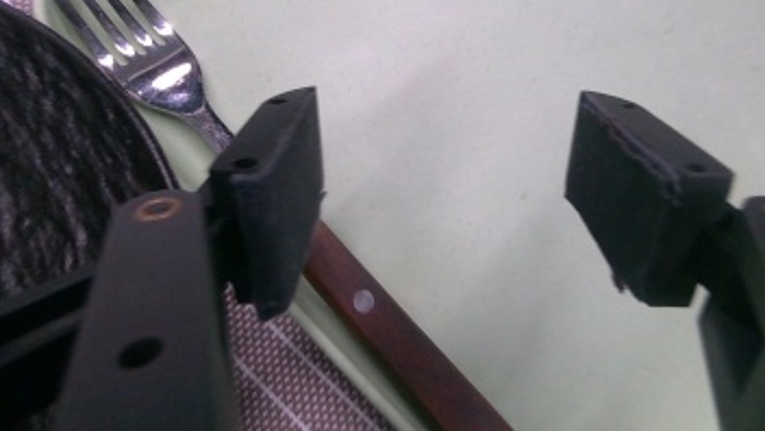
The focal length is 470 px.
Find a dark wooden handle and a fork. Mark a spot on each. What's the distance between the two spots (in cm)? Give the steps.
Dark wooden handle: at (455, 405), depth ≈ 12.8 cm
Fork: at (151, 66), depth ≈ 14.8 cm
Offset in the image plane ≈ 13.5 cm
Depth offset = 14.8 - 12.8 = 2.0 cm
Distance = √(offset in the image plane² + depth offset²) = √(13.5² + 2.0²) = 13.6 cm
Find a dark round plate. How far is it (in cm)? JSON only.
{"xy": [57, 153], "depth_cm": 12.4}
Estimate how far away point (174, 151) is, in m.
0.143
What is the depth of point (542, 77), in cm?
17.5
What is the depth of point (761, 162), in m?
0.184
